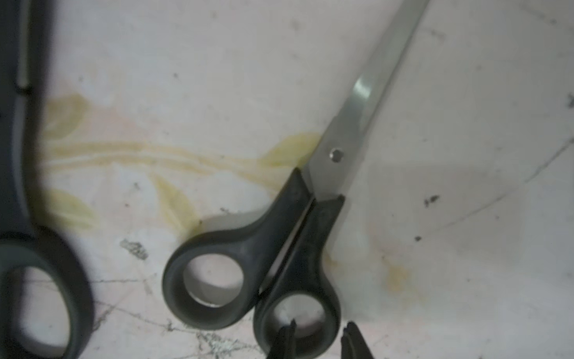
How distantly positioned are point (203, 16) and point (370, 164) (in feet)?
0.199

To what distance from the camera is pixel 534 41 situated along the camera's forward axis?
65 mm

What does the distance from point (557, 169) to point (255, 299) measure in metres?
0.106

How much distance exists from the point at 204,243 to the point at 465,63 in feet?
0.305

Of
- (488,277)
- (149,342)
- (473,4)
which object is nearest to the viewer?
(473,4)

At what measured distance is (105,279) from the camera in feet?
0.348

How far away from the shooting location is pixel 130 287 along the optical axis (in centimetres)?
10.6

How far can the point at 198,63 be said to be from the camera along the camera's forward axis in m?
0.079

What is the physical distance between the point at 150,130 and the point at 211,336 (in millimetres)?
78

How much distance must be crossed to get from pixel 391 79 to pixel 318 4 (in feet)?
0.088

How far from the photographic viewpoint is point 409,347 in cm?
9.9

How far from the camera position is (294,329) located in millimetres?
100

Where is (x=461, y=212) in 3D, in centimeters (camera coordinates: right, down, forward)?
(5.8, 1.0, 8.1)

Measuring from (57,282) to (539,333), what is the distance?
17.9cm

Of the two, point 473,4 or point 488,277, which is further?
point 488,277

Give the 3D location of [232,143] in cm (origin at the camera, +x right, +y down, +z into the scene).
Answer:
(-1.6, -1.0, 8.4)

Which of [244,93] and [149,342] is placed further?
[149,342]

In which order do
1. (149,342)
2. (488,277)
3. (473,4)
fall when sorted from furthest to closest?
(149,342)
(488,277)
(473,4)

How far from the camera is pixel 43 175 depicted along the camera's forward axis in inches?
3.76

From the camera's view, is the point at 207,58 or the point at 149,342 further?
the point at 149,342

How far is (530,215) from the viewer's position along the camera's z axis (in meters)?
0.078

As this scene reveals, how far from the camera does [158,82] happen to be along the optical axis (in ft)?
0.268

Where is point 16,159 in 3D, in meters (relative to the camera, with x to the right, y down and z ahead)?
(-0.079, -0.005, 0.087)
